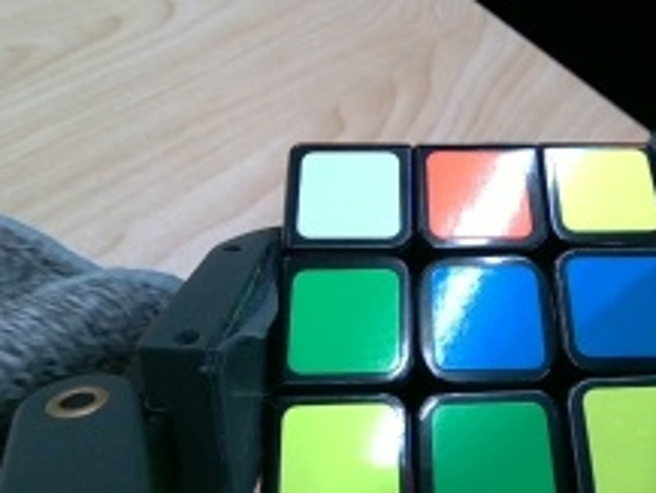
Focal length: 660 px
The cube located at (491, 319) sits 0.089 m from the camera.
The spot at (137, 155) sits 0.270 m from the camera.
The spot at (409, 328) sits 0.090 m from the camera.
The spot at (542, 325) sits 0.087 m from the camera.
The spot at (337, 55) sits 0.362 m from the camera.
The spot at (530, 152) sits 0.101 m from the camera.
